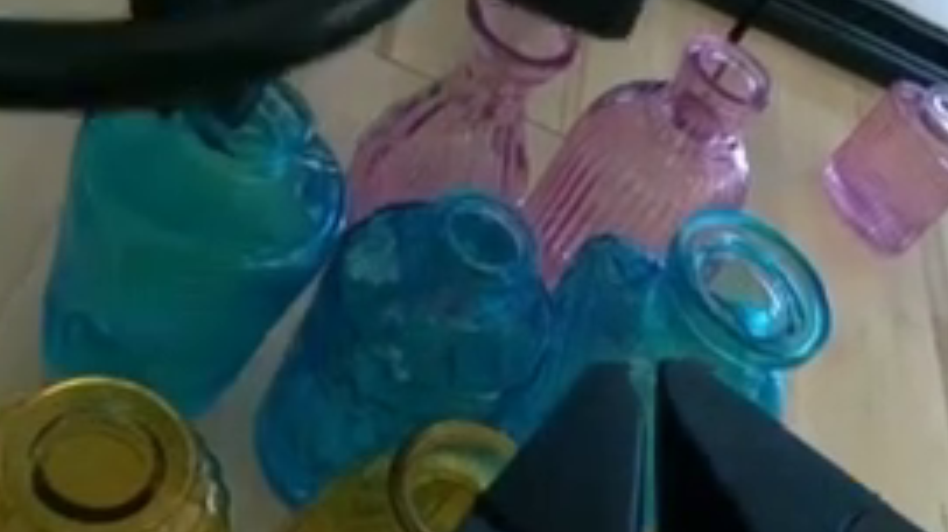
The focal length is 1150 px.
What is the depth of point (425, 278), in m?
0.289
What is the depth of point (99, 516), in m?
0.216
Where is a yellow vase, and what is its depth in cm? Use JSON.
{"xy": [75, 502], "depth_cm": 21.5}
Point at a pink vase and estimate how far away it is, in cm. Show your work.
Location: (449, 141)
Edges: (405, 100), (526, 155)
Span in pixels = √((526 - 405)² + (155 - 100)²) = 133 px
True span ≈ 4.3 cm
Distance from the camera = focal length × true span / span in pixels = 1150 × 4.3 / 133 = 37.2 cm
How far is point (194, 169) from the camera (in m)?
0.279
